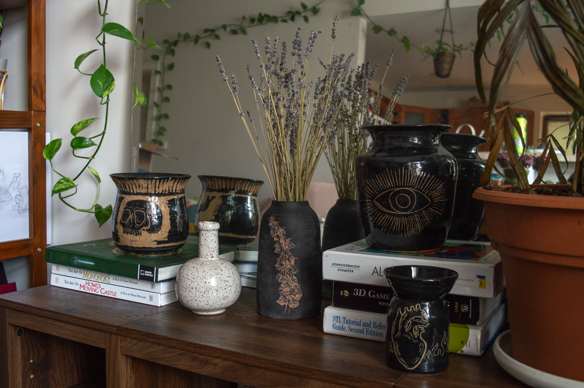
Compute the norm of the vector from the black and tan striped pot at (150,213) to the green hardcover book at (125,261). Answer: about 109 millimeters
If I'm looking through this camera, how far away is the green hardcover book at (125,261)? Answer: about 1208 millimeters
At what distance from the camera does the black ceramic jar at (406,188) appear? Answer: about 1027 millimeters
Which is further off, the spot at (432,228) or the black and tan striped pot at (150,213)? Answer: the black and tan striped pot at (150,213)
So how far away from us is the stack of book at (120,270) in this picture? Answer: about 1209 millimeters
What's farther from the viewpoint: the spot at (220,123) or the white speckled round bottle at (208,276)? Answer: the spot at (220,123)
